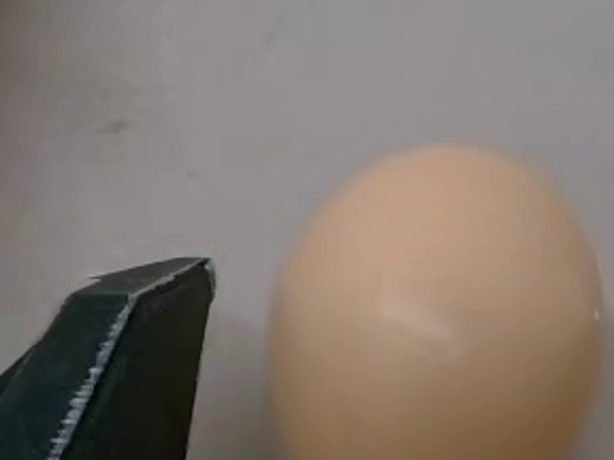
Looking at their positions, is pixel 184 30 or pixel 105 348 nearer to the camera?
pixel 105 348

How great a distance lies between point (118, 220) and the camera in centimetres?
13.3

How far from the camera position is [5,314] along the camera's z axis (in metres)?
0.122

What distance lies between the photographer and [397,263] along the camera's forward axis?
9.1cm

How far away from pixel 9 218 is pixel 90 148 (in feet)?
0.060

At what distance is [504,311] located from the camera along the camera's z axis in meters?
0.090

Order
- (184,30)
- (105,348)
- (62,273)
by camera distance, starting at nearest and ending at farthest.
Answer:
1. (105,348)
2. (62,273)
3. (184,30)

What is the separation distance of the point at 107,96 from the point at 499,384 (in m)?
0.092

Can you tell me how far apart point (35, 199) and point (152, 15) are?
48 mm

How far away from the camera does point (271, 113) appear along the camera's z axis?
0.149 meters

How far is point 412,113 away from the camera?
15.0 centimetres

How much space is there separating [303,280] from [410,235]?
14 millimetres

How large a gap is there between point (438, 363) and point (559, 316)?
0.050 ft

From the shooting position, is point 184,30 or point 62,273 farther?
point 184,30

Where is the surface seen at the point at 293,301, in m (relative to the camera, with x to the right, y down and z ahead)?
(-0.001, 0.008, 0.098)

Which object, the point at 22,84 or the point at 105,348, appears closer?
the point at 105,348

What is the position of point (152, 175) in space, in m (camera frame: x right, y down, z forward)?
(-0.025, -0.009, 0.140)

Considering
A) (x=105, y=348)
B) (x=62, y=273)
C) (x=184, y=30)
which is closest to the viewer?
(x=105, y=348)

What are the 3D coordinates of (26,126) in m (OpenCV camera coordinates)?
(-0.046, -0.017, 0.145)

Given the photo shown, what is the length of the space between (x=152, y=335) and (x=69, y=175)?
0.067 meters

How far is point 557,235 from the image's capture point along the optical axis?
3.80 inches

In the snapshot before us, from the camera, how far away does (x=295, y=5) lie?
0.552ft

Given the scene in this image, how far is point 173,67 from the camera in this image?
6.13 inches
